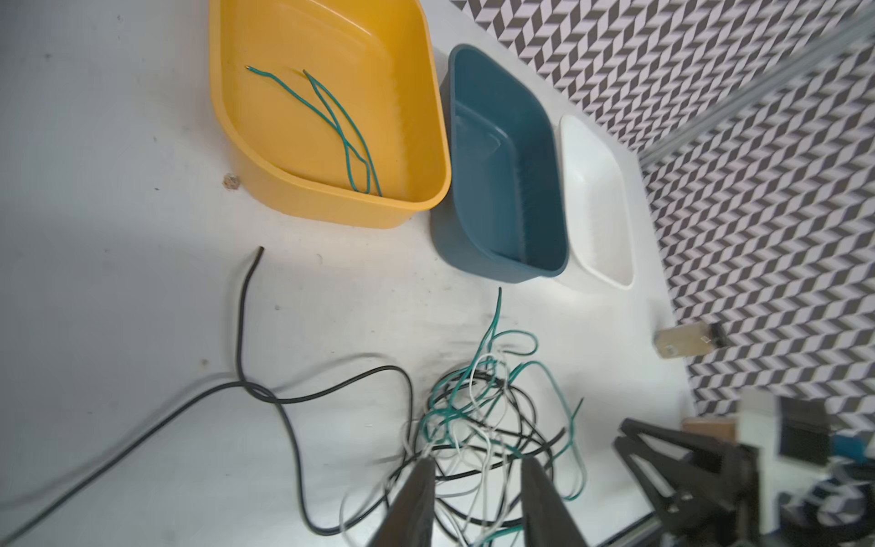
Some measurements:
| gap fingertips the blue tray located at x=499, y=217 | 35.4 cm |
| lateral gap from the gripper to the yellow tray located at x=362, y=44 | left by 11.5 cm |
| the yellow tray located at x=362, y=44 approach depth from the fingertips | 36.5 cm |
| Hand cam up/down from the gripper axis for the yellow tray located at x=362, y=44 | up |
